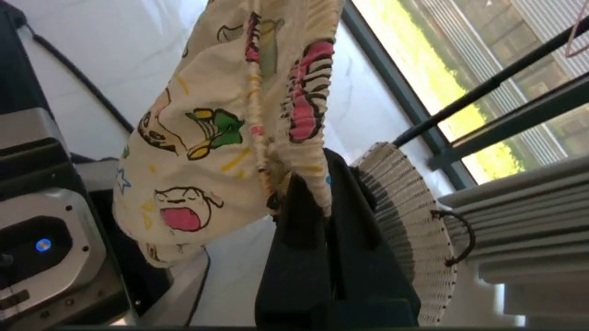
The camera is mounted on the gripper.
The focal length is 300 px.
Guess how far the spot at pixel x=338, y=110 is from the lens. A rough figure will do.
approx. 135 centimeters
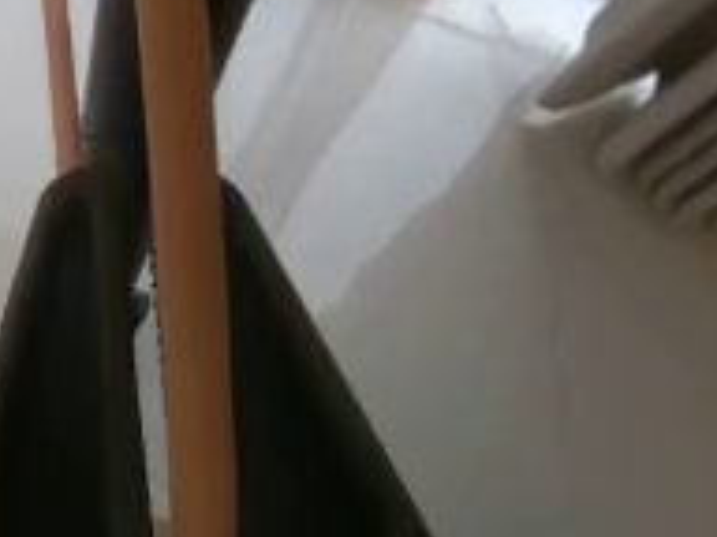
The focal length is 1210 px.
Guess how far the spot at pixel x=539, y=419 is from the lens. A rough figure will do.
approx. 110 centimeters
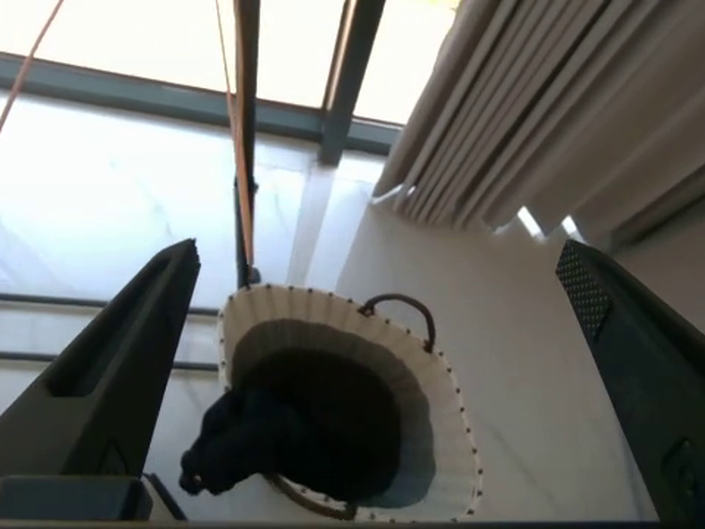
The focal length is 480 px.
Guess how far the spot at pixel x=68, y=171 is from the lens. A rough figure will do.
approx. 116 centimeters
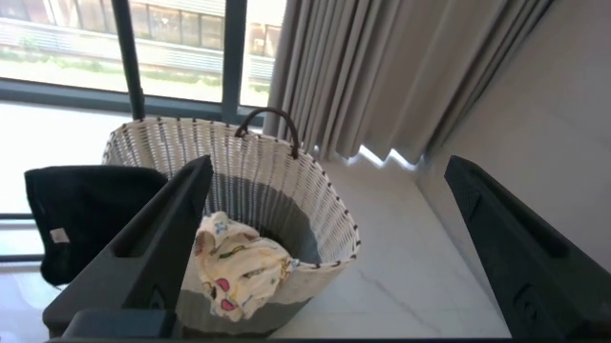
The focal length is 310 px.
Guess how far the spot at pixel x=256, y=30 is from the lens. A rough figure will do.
approx. 117 centimeters
